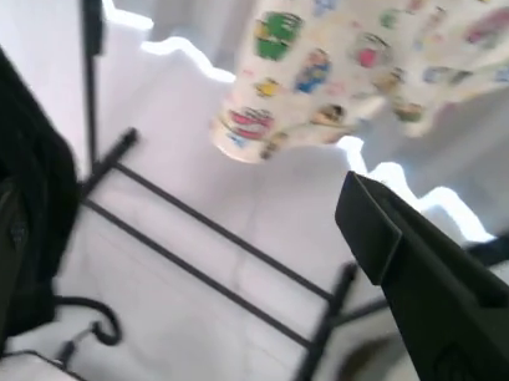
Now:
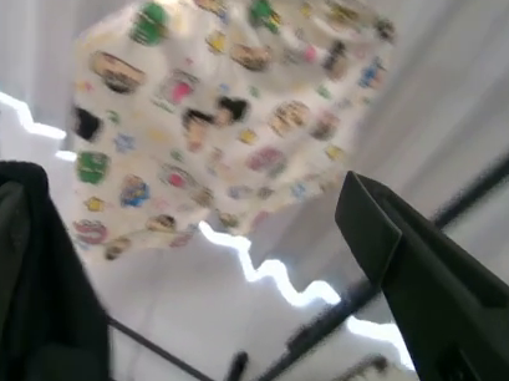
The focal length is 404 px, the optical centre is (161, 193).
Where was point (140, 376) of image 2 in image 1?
[244, 280]
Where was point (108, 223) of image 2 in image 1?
[275, 113]
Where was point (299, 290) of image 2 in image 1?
[418, 195]
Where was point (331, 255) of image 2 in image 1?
[467, 160]
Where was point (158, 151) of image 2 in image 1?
[365, 12]
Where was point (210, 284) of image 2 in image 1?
[318, 189]
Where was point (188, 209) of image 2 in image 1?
[362, 98]
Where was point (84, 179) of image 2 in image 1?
[261, 53]
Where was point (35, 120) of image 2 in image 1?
[116, 5]
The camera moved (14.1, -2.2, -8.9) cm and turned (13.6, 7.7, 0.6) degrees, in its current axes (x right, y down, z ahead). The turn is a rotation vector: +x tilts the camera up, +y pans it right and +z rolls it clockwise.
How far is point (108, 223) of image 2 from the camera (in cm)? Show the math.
Match in image 1: (275, 113)
Lens distortion: small
Corrected for the turn = (275, 113) rotated by (-13.6, -7.7, -0.6) degrees = (216, 210)
Shift in x = 216 - 108 = 108 px
Pixels from centre = 216 - 161 = 55 px
Depth = (focal length · move right - pixels from centre · move ahead) / shift = (404 · 14.1 - 55 · (-8.9)) / 108 = (5696.4 - (-489.5)) / 108 = 6185.9 / 108 = 57.3 cm
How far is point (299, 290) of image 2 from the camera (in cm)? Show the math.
Match in image 1: (418, 195)
Lens distortion: small
Corrected for the turn = (418, 195) rotated by (-13.6, -7.7, -0.6) degrees = (354, 287)
Shift in x = 354 - 299 = 55 px
Pixels from centre = 354 - 161 = 193 px
Depth = (focal length · move right - pixels from centre · move ahead) / shift = (404 · 14.1 - 193 · (-8.9)) / 55 = (5696.4 - (-1717.7)) / 55 = 7414.1 / 55 = 134.8 cm
